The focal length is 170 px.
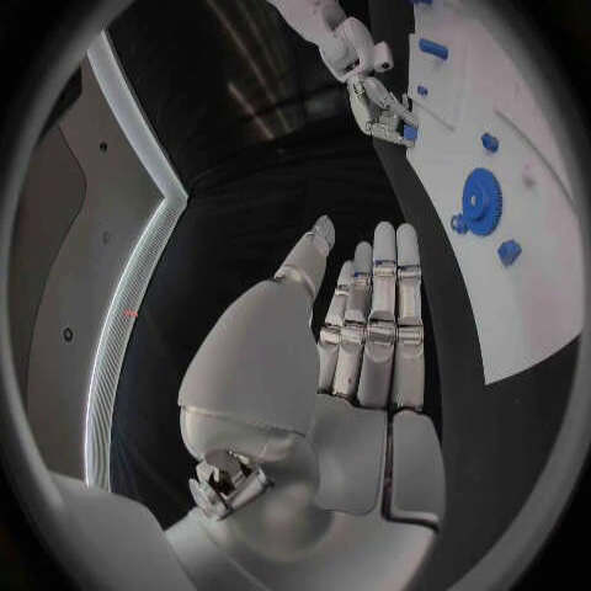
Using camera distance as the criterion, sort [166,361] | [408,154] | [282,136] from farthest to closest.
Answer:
[282,136] > [166,361] > [408,154]

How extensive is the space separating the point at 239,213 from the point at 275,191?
0.290m

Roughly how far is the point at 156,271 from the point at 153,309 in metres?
0.334

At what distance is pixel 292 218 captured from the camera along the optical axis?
975 mm

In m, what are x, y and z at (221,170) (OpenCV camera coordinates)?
(-0.724, -0.936, 1.307)

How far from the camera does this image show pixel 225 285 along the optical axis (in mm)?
910

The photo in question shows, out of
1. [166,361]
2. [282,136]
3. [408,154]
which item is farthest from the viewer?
[282,136]

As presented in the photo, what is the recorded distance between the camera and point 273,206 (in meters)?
1.066

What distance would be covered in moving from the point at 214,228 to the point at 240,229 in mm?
266

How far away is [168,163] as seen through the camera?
103.8 cm

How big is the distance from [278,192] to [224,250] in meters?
0.496

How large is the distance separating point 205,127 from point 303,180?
3.016 ft

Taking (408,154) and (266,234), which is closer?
(408,154)

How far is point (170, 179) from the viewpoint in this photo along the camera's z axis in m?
1.118

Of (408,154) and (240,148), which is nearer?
(408,154)

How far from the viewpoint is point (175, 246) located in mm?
1211

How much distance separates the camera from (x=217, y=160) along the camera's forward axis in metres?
1.234

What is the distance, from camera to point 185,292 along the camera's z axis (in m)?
0.975

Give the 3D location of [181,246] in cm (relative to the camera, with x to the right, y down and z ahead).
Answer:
(-97.5, -33.0, 118.3)

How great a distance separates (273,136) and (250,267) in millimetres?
917

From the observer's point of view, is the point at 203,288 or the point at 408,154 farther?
the point at 203,288

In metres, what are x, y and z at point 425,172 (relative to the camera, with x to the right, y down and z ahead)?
(0.224, -0.176, 0.221)

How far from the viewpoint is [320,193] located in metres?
0.960
